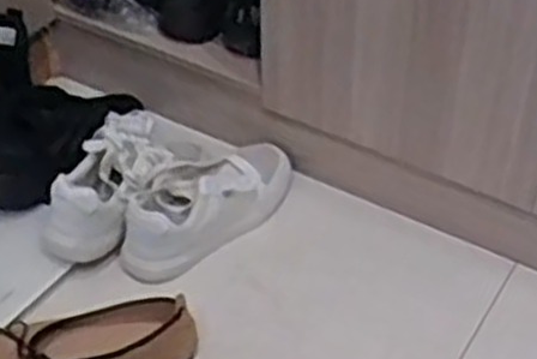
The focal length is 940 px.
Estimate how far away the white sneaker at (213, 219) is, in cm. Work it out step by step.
Opposite edges: (119, 259), (287, 155)
Real span across the line of sight ≈ 24.8 cm
Span in the image = √((287 − 119)² + (259 − 155)²) = 198 px
Distance = focal length × real span ÷ span in the image = 940 × 24.8 ÷ 198 = 117.7 cm
